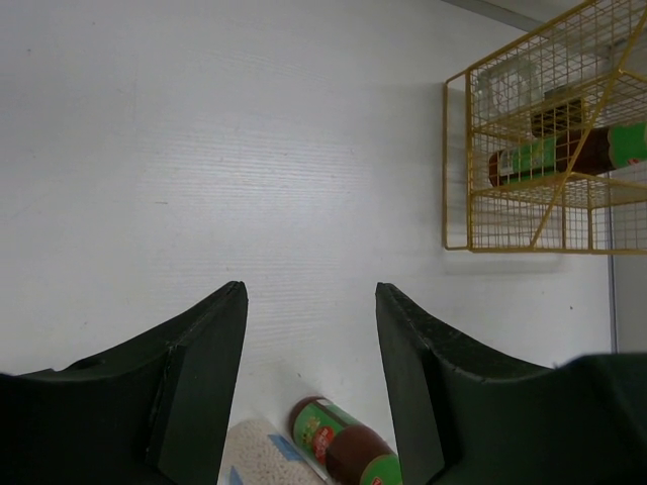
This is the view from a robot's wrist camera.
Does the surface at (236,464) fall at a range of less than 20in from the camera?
yes
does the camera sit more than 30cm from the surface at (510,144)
yes
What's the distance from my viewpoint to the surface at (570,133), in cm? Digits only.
37.7
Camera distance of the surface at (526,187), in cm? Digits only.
43.4
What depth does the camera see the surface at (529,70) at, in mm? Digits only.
428
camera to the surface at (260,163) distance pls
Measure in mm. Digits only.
383
